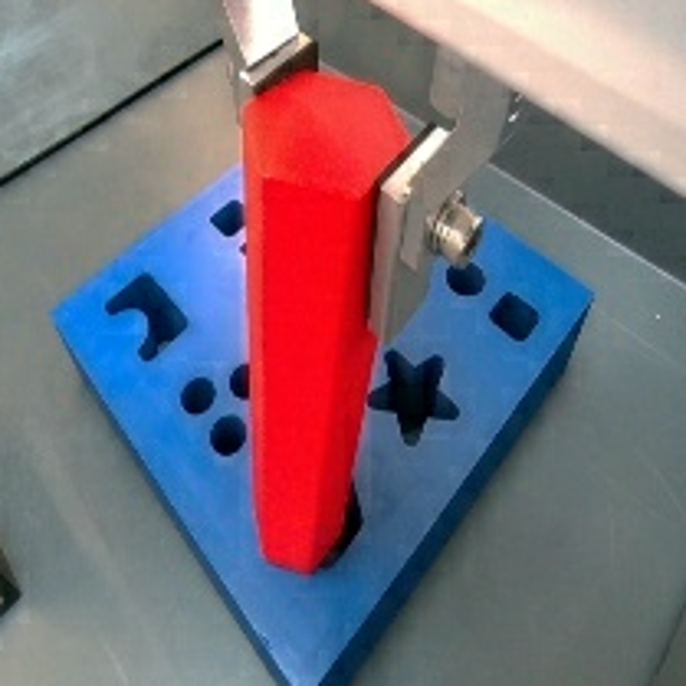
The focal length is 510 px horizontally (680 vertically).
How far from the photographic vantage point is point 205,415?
262 mm

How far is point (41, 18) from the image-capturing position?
0.47 m

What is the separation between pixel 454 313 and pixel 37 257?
328 mm

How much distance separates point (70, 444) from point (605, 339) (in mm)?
351

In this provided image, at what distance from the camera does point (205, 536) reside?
22.9cm

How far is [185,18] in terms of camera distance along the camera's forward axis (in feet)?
1.76

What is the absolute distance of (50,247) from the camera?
403 millimetres

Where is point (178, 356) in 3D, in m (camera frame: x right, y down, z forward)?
(-0.092, 0.006, 0.282)

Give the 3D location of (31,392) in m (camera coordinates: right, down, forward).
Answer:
(-0.211, 0.025, 0.331)

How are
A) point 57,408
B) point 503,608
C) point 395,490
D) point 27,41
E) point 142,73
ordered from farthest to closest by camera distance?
point 142,73 → point 27,41 → point 57,408 → point 503,608 → point 395,490

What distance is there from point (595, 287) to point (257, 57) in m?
0.32

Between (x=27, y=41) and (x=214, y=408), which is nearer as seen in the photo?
(x=214, y=408)

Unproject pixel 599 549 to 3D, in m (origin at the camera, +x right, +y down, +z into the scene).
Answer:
(0.136, 0.083, 0.278)

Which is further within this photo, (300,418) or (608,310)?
(608,310)

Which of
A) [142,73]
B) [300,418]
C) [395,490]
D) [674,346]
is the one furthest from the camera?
[142,73]

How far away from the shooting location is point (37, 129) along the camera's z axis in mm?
458

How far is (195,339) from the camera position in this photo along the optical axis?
28.8 centimetres

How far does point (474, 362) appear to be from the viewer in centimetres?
27.8

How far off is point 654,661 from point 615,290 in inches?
7.49

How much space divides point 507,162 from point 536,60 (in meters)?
0.38

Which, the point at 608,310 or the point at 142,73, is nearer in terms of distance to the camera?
the point at 608,310

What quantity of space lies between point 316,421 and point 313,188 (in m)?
0.06

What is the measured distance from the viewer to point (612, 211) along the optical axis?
0.39 m
